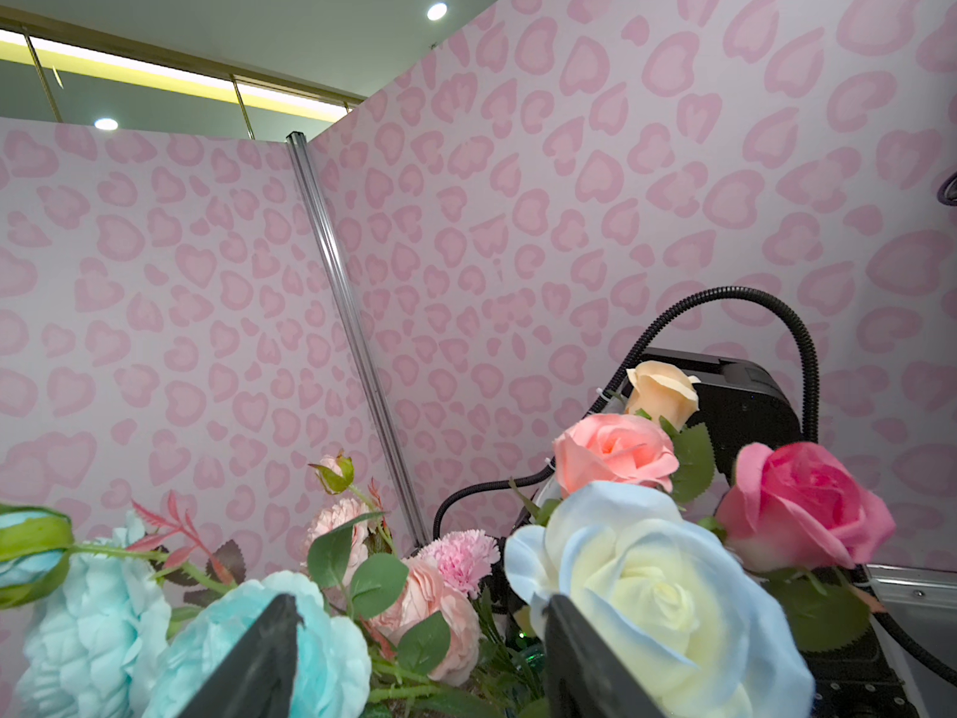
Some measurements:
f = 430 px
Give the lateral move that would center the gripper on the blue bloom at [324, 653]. Roughly 1.3 in left for the blue bloom at [324, 653].
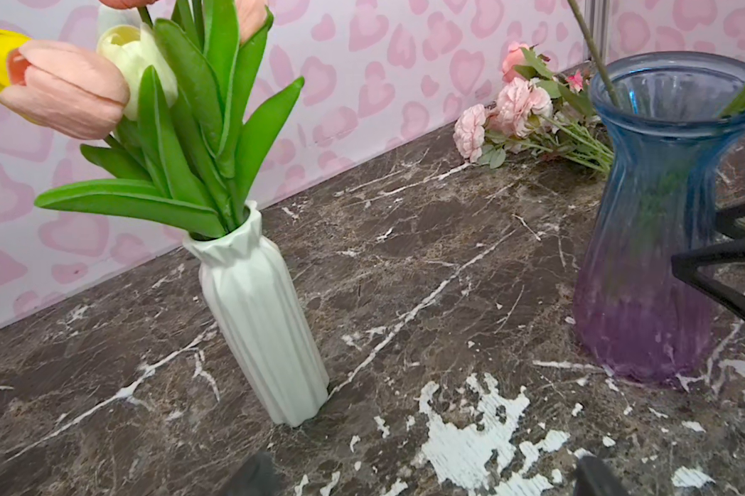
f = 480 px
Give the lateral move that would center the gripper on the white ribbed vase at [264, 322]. Roughly 4.3 in left for the white ribbed vase at [264, 322].
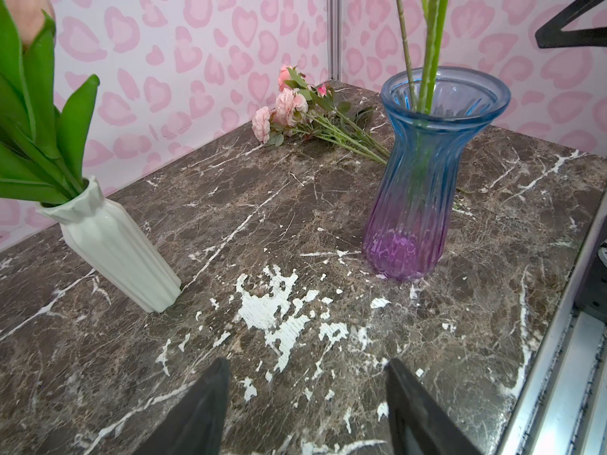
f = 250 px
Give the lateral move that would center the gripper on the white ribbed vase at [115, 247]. Roughly 7.9 in left for the white ribbed vase at [115, 247].
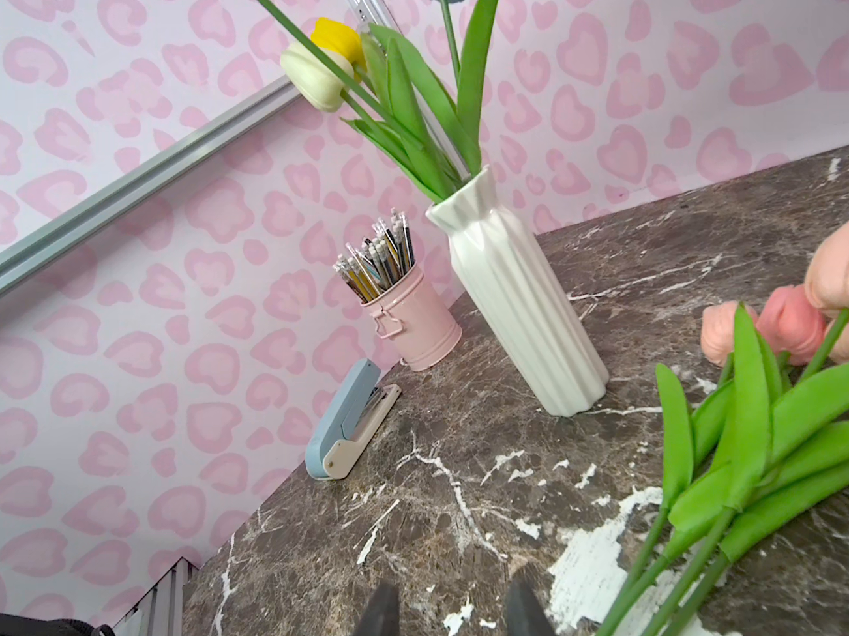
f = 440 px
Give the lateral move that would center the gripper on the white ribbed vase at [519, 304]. Roughly 1.8 in right for the white ribbed vase at [519, 304].
